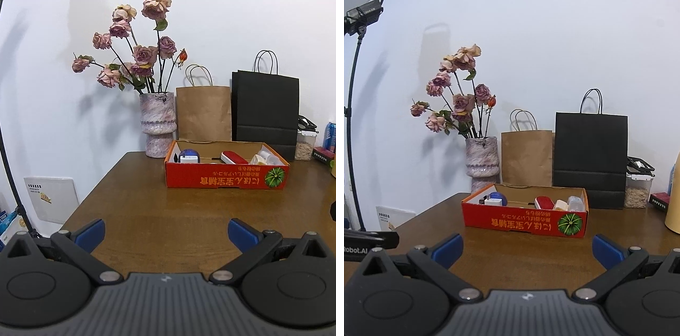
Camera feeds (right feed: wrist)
From the camera, how far is the spot at 568,134? Use a full sentence.
The spot at 568,134 lies at roughly 64.5 centimetres from the camera.
between the red box at pixel 525,220 and the blue ball at pixel 498,196 which is further from camera
Use a full sentence.
Between the red box at pixel 525,220 and the blue ball at pixel 498,196, the greater distance from the camera belongs to the blue ball.
What's the front-to-back distance from the spot at 406,300 to the spot at 380,116, relative to the camera? Use a full sentence.
Depth-wise, the spot at 380,116 exceeds the spot at 406,300 by 97.9 centimetres.
